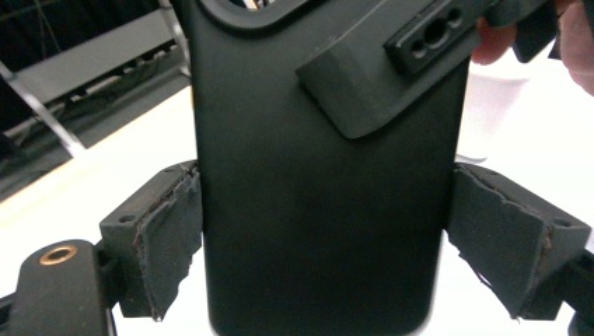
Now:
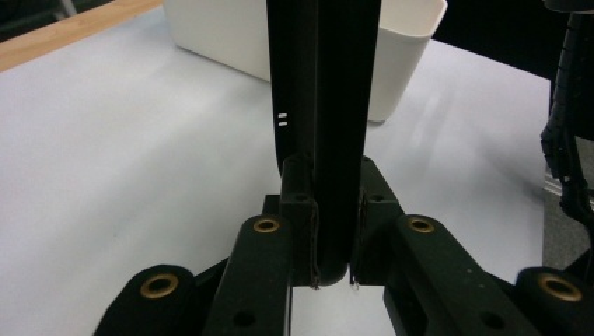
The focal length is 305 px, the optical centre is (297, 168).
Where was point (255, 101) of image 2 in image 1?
hidden
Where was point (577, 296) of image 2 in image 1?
on the gripper
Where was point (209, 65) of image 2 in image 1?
hidden
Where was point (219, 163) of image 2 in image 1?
hidden
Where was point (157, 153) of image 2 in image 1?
hidden
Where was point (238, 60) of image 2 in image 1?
hidden
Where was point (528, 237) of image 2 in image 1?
out of view
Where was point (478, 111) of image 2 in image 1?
out of view
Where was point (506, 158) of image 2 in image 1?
out of view
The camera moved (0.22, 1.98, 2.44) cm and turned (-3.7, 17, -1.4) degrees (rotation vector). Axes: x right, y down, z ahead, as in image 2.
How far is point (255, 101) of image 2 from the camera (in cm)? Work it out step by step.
In image 1: hidden, so can't triangulate
Depth ≈ 30.7 cm
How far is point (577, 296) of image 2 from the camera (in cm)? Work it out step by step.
In image 1: it moves with the camera, so can't triangulate
Depth ≈ 5.5 cm
